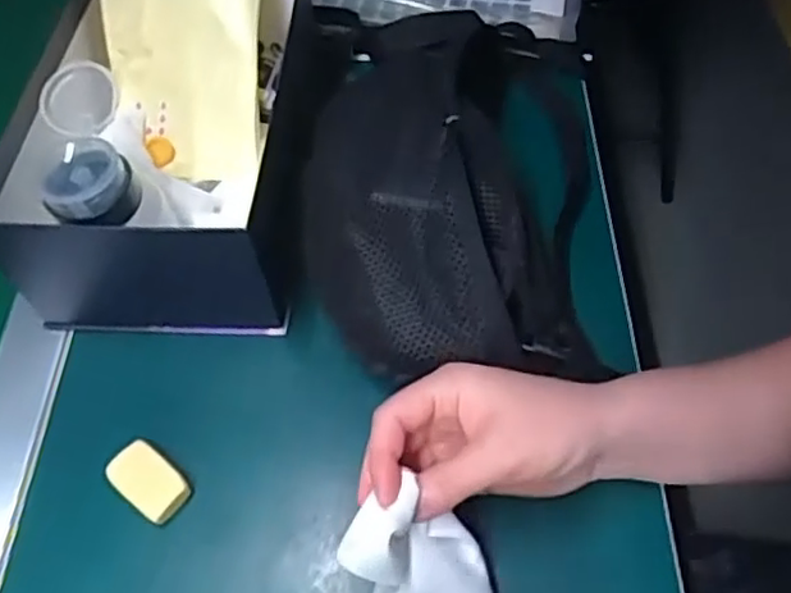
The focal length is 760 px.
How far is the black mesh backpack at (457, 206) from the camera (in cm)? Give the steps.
Edges: (422, 14), (422, 376)
True size: about 23.6 cm
Apparent size = 376 - 14 = 362 px
Depth = focal length * true size / apparent size = 760 * 23.6 / 362 = 49.5 cm
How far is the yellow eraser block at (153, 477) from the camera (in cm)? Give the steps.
Edges: (118, 451), (177, 511)
True size: about 4.5 cm
Apparent size = sqrt((177 - 118)^2 + (511 - 451)^2) = 84 px
Depth = focal length * true size / apparent size = 760 * 4.5 / 84 = 40.7 cm
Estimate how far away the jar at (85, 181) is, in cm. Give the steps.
Edges: (41, 189), (141, 189)
True size: about 5.2 cm
Apparent size = 141 - 41 = 100 px
Depth = focal length * true size / apparent size = 760 * 5.2 / 100 = 39.5 cm
